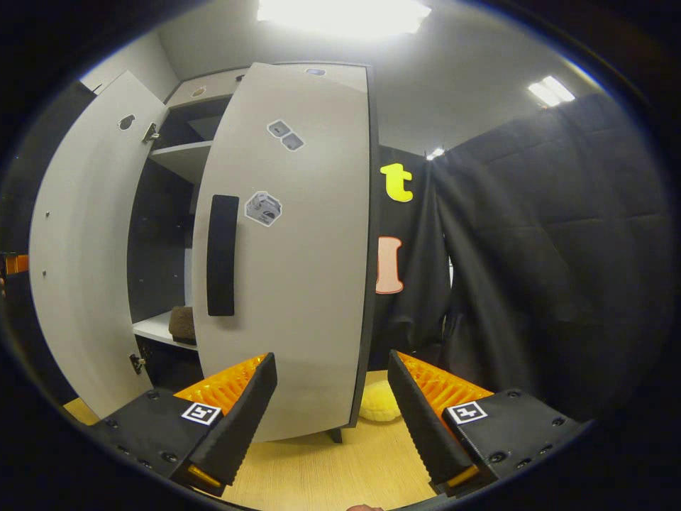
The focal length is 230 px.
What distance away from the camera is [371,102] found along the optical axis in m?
0.351

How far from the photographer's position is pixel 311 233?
296mm

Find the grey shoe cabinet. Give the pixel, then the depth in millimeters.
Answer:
(189, 152), 373 millimeters

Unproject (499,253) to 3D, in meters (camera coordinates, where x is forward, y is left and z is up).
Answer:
(0.786, -0.677, 0.013)

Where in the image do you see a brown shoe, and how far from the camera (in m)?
(182, 323), 0.319 m

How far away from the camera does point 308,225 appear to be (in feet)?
0.971

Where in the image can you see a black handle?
(223, 256)

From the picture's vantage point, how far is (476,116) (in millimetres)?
1065

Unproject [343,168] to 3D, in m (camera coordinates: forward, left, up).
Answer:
(0.319, -0.006, 0.149)

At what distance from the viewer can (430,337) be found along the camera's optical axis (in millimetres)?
1104

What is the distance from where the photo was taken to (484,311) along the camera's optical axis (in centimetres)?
83.4

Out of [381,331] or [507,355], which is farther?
[381,331]

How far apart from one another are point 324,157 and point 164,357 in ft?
2.128

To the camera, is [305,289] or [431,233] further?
[431,233]

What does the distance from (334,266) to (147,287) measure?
0.465 m

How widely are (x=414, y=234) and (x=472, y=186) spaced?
1.483ft

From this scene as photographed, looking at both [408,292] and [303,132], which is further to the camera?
[408,292]

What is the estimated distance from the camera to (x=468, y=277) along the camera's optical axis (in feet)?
3.172

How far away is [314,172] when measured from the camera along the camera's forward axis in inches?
11.86

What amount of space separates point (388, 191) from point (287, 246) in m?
1.064
